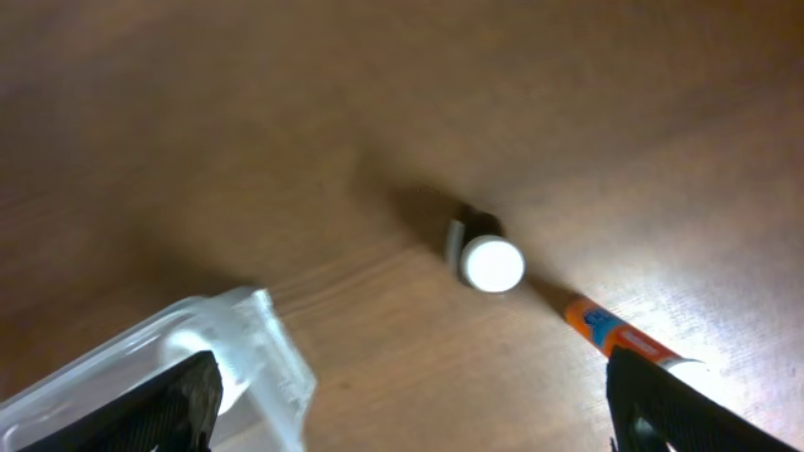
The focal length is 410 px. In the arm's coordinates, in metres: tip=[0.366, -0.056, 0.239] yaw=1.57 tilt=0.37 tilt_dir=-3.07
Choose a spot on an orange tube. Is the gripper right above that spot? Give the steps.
Orange tube: pixel (601, 327)
Where the gripper would land: (408, 250)
Offset right in the image ≈ 0.135 m
Offset up in the image ≈ -0.045 m
Image right, in the arm's axes = (cos(yaw), sin(yaw)) = (cos(1.57), sin(1.57)) = (0.001, 1.000)
Image up, in the arm's axes = (-sin(yaw), cos(yaw)) = (-1.000, 0.001)
Move = offset right × image right + offset up × image up = 0.135 × (0.001, 1.000) + (-0.045) × (-1.000, 0.001) = (0.045, 0.135) m
New position = tip + move = (0.366, -0.056) + (0.045, 0.135) = (0.411, 0.079) m
Length of the move = √(0.045² + 0.135²) = 0.142 m
Lined up (within 0.02 m)? 0.142 ≥ 0.02, so no
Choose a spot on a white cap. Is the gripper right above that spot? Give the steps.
White cap: pixel (493, 259)
Where the gripper would land: (408, 250)
Offset right in the image ≈ 0.048 m
Offset up in the image ≈ 0.009 m, after correcting for the viewing angle (in raw pixels, the point is below the landing spot)
Image right, in the arm's axes = (cos(yaw), sin(yaw)) = (cos(1.57), sin(1.57)) = (0.001, 1.000)
Image up, in the arm's axes = (-sin(yaw), cos(yaw)) = (-1.000, 0.001)
Move = offset right × image right + offset up × image up = 0.048 × (0.001, 1.000) + 0.009 × (-1.000, 0.001) = (-0.009, 0.048) m
New position = tip + move = (0.366, -0.056) + (-0.009, 0.048) = (0.357, -0.008) m
Length of the move = √((-0.009)² + 0.048²) = 0.049 m
Lined up (within 0.02 m)? 0.049 ≥ 0.02, so no
